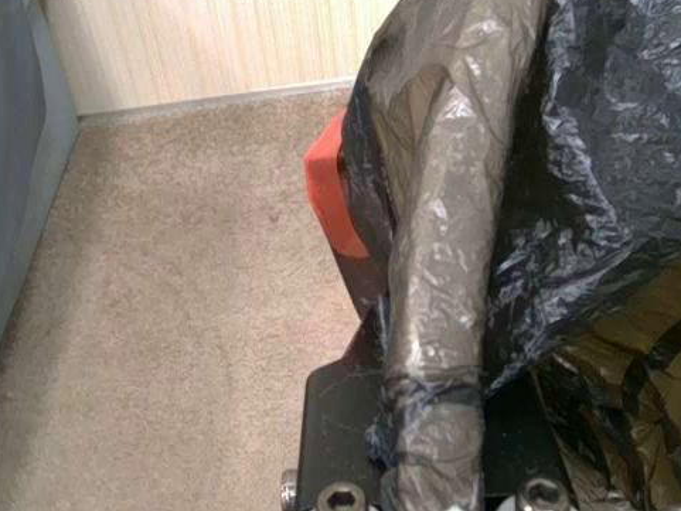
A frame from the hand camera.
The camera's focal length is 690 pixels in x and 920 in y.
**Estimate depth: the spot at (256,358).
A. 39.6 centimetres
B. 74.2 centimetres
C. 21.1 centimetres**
B.

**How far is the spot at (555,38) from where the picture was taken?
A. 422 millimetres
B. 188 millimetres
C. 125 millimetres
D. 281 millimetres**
C.

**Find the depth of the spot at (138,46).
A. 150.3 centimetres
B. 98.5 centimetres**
B.

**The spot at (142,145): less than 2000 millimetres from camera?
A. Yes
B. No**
A.

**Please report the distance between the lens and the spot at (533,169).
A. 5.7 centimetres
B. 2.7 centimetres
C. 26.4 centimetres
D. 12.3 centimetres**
D.

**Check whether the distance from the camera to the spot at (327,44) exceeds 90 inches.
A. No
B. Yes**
A.

